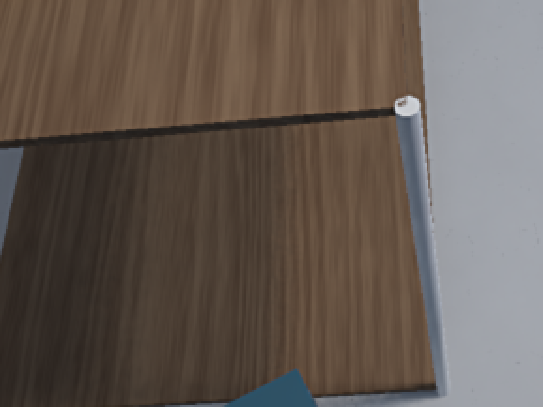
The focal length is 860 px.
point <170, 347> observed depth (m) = 0.590
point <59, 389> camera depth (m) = 0.592
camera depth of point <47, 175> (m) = 0.688
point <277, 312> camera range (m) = 0.586
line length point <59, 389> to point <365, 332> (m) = 0.207
